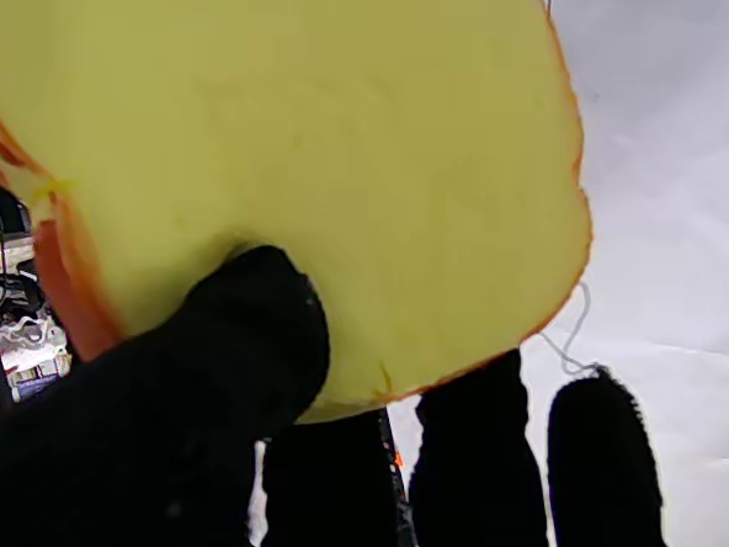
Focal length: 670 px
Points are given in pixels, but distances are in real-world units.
Please determine how far apart pixel (218, 63) and pixel (427, 179) are. Roughly is fine. Write numbers in words.
=> Thirty-nine millimetres
Find the distance between pixel (218, 63) and the camera. Roughly is fine. Write numbers in words.
=> One hundred ten millimetres
Give an estimate of the distance between pixel (227, 185) and pixel (1, 147). Roughly is fine. Write numbers in words.
=> Thirty-three millimetres
Any idea how far pixel (368, 116) is from pixel (75, 111)? Roughly is fine. Write numbers in words.
=> Forty-six millimetres
